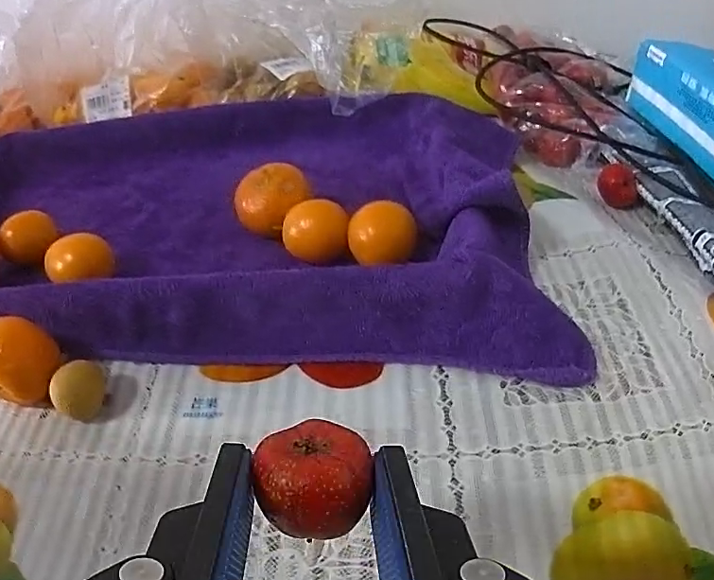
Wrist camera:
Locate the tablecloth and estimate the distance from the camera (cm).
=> column 632, row 334, 24.8 cm
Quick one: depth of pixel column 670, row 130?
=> 35.3 cm
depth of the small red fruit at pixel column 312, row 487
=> 10.1 cm
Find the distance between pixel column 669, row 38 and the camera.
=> 51.6 cm
